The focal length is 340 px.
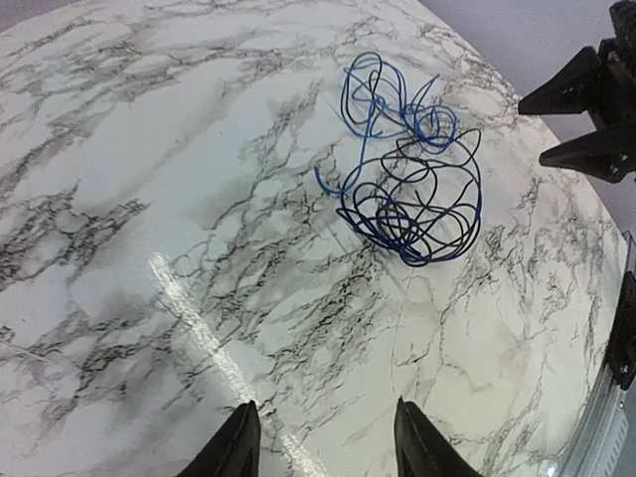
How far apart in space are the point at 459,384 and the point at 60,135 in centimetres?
35.0

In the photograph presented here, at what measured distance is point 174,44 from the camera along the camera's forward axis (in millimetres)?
258

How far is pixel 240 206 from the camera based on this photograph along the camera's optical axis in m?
0.216

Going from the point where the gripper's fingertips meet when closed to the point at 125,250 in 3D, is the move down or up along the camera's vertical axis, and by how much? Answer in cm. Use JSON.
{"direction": "up", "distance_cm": 5.0}

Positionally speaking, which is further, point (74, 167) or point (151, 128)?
point (151, 128)

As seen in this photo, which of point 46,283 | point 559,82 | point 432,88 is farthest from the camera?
point 432,88

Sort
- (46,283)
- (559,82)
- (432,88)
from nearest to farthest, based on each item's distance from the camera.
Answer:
1. (46,283)
2. (559,82)
3. (432,88)

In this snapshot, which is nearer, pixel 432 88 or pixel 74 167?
pixel 74 167

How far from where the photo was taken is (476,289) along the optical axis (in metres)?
0.253

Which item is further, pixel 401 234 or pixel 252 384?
pixel 401 234

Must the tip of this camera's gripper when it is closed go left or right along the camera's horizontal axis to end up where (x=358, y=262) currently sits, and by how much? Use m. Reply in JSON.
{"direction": "right", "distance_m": 0.022}

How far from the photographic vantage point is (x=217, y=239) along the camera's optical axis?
20.2 centimetres

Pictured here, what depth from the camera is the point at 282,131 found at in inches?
9.96

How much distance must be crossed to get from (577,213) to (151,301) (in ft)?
1.630

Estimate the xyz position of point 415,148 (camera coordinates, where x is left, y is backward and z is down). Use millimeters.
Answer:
(-85, -295, -90)

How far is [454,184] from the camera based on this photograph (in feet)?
0.965

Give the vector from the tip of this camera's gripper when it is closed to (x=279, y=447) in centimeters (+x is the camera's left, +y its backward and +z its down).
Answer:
(2.6, -7.2, 6.1)

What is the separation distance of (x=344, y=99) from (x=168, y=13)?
8.66 inches

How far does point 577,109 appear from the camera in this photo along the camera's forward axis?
0.674ft

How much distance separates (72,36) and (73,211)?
21.7 centimetres

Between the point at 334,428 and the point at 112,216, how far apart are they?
19.0cm

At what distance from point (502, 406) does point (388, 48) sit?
0.403 meters

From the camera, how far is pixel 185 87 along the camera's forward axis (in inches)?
9.48

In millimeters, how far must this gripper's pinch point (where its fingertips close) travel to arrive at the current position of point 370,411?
112

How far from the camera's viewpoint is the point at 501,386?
0.226 m

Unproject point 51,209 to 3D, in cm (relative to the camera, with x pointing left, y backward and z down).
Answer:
(18.0, -17.0, -2.4)

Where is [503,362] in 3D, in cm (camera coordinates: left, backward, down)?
(-14.6, -23.5, 9.5)
